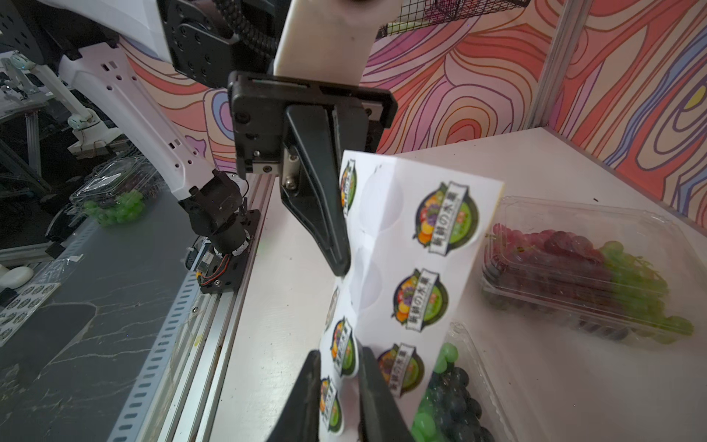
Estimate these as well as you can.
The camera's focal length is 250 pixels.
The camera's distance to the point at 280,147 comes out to 168 mm.
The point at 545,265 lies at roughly 307 mm from the camera.
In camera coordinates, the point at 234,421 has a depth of 297 mm.
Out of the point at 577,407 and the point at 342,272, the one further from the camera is the point at 577,407.
